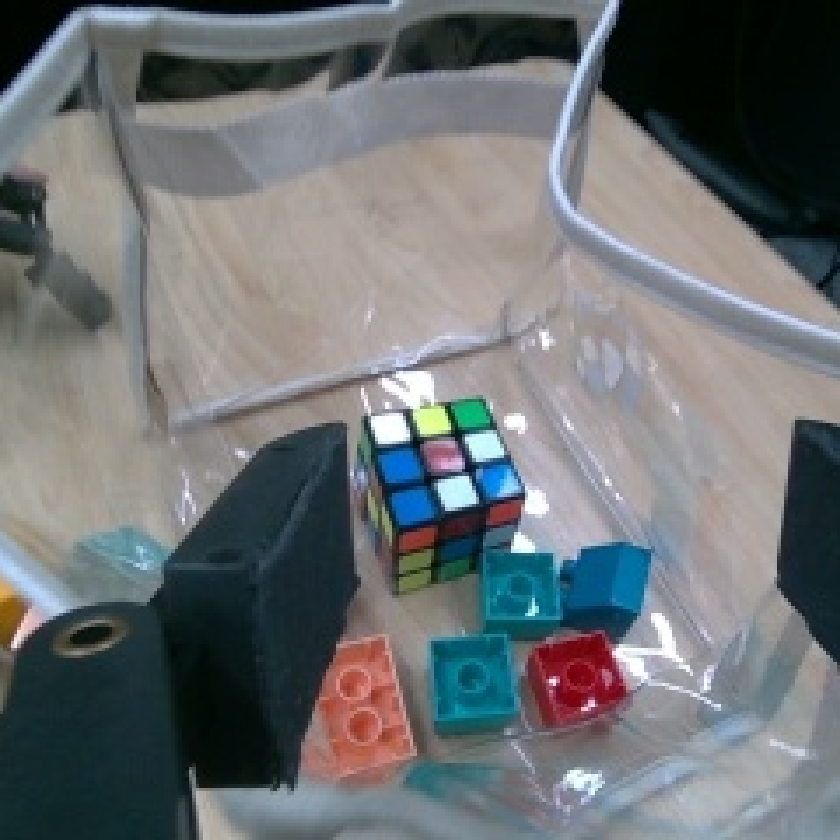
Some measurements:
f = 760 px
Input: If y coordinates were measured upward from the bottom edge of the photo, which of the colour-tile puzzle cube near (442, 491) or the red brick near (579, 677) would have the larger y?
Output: the colour-tile puzzle cube
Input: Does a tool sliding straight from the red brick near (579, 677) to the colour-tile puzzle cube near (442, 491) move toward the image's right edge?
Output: no
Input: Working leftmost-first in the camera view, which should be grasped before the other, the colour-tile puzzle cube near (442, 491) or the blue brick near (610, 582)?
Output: the colour-tile puzzle cube
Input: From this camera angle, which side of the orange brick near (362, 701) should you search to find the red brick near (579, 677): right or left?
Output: right
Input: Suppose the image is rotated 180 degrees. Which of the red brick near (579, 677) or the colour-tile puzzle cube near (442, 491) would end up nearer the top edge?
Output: the red brick
